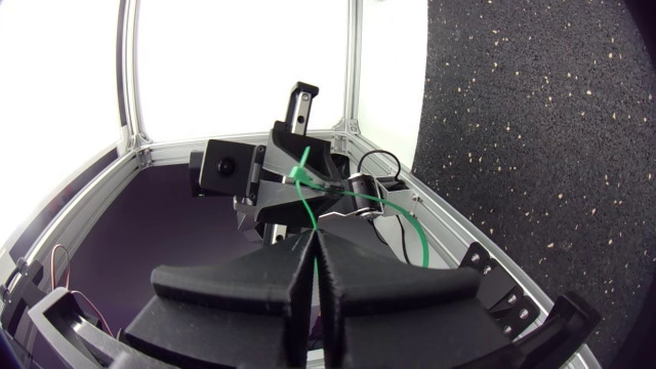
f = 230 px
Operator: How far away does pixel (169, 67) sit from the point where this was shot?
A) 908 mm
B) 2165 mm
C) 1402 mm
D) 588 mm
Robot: D)
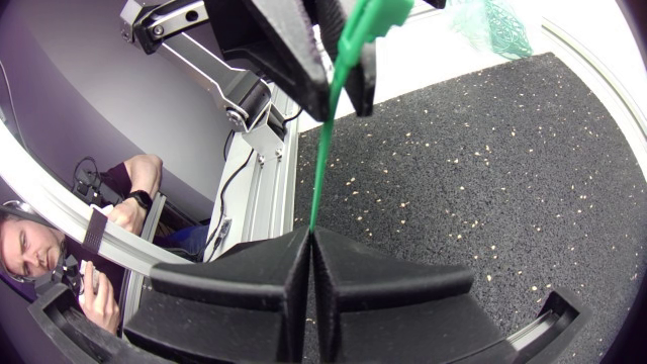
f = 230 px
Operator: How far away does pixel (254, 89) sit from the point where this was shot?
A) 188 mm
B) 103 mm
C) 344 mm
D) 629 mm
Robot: C)
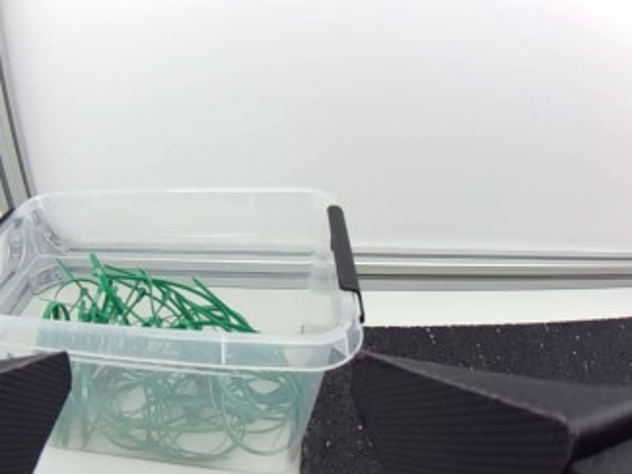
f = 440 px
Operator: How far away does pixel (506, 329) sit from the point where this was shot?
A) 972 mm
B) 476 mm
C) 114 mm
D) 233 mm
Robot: B)
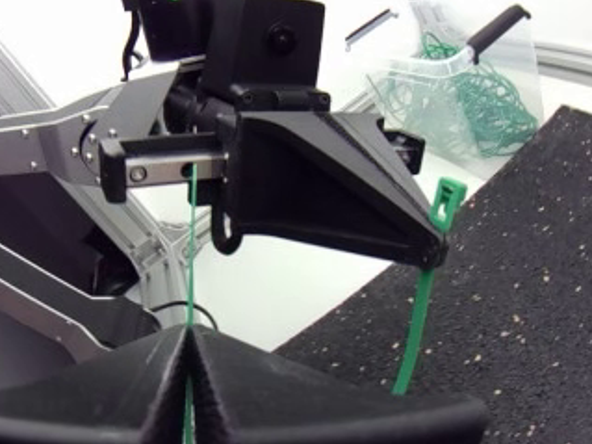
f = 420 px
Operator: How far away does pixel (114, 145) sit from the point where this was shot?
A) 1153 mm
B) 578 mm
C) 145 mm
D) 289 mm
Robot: C)
